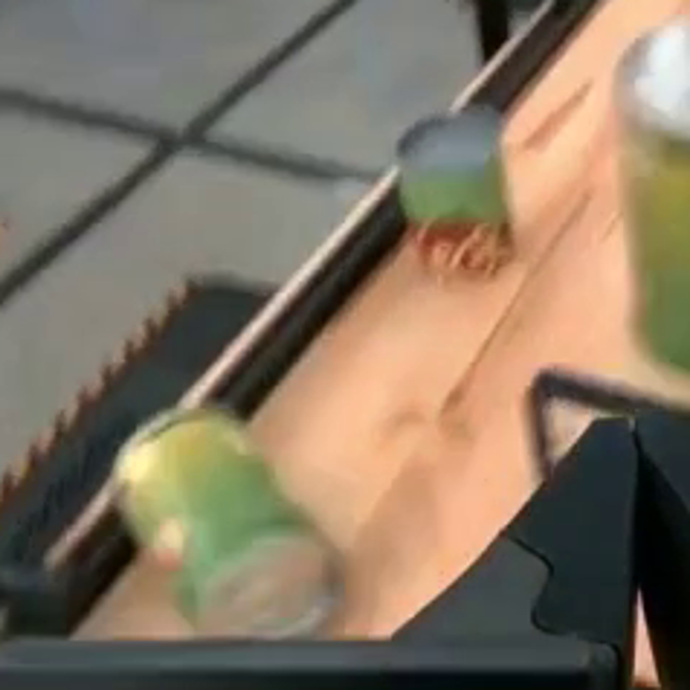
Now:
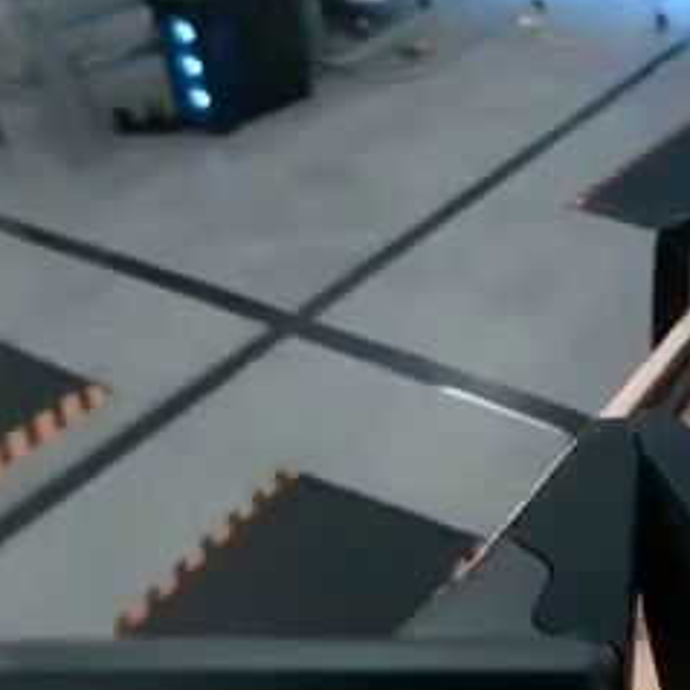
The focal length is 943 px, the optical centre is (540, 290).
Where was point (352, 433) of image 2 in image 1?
[252, 236]
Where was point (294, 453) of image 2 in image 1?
[198, 265]
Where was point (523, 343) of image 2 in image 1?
hidden
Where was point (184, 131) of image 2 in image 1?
out of view
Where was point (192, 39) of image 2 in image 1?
out of view
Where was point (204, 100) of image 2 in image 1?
out of view
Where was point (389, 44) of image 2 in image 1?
out of view
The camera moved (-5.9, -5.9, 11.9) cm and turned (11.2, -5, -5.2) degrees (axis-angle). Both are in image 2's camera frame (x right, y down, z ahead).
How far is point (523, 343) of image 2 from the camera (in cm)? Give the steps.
In image 1: hidden, so can't triangulate
Depth by eye ≈ 211.8 cm
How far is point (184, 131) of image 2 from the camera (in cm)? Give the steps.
In image 1: out of view, so can't triangulate
Depth by eye ≈ 335.5 cm
